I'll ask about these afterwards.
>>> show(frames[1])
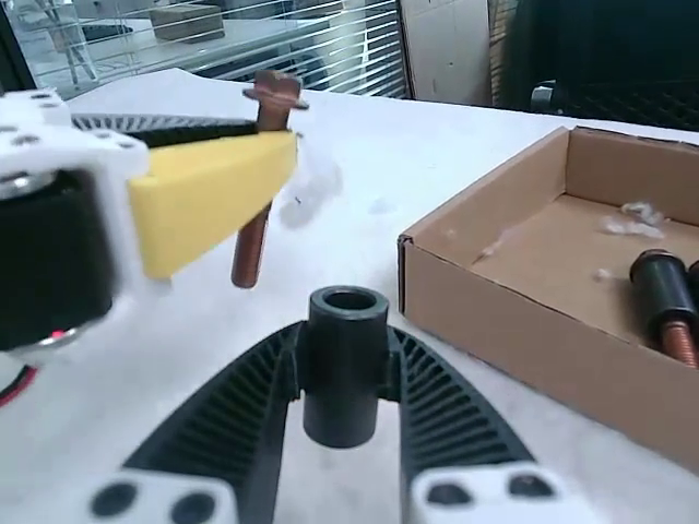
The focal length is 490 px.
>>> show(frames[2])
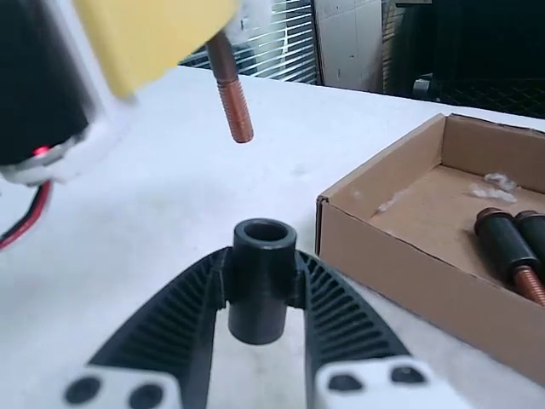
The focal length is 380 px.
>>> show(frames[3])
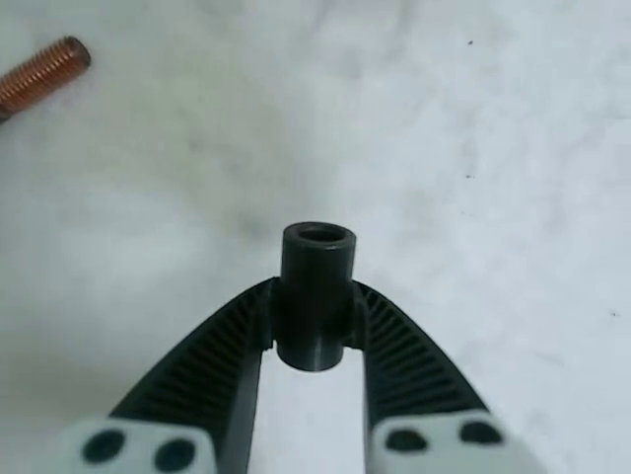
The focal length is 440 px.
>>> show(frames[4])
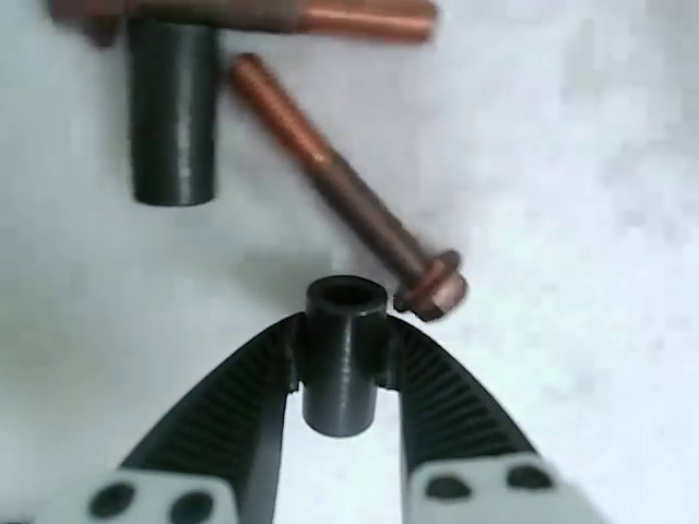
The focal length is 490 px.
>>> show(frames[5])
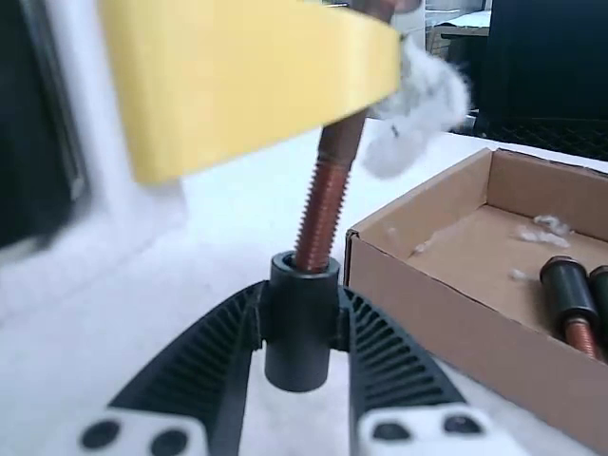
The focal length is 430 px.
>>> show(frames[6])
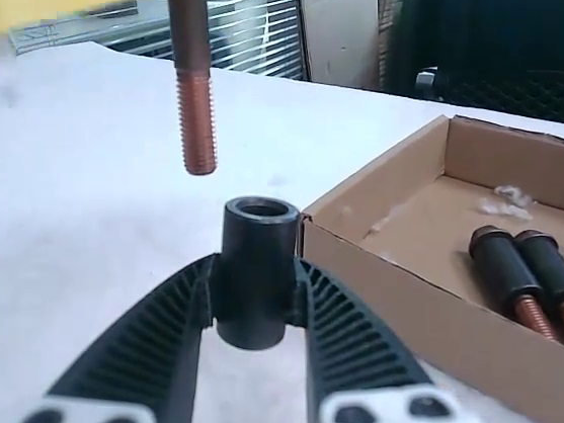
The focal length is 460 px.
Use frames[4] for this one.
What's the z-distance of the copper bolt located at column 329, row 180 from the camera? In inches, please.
4.4 in.

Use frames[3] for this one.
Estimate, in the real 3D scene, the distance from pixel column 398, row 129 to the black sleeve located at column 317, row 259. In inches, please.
Best guess: 2.1 in.

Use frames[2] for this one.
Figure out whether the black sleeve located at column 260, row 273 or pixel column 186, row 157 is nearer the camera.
The black sleeve located at column 260, row 273 is nearer the lens.

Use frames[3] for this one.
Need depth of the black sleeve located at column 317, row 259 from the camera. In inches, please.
Close to 4.4 in.

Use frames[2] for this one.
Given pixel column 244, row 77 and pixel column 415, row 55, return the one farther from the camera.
It's pixel column 415, row 55.

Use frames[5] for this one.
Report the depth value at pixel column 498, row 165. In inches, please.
Somewhere near 11.4 in.

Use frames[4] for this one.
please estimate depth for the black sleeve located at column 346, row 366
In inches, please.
About 4.6 in.

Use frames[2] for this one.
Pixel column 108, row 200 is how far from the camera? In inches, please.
Looks like 11.7 in.

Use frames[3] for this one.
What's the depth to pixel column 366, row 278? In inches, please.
Around 6.0 in.

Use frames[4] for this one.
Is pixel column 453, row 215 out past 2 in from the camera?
Yes.

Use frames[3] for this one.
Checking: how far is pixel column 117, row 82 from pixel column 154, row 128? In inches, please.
0.6 in or so.

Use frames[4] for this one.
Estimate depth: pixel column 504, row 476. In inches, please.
About 2.9 in from the camera.

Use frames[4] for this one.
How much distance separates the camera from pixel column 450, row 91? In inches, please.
That's 4.6 in.

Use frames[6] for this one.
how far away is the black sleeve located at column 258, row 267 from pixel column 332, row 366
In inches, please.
approx 1.4 in

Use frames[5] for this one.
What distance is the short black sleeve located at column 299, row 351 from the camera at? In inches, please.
Around 4.7 in.

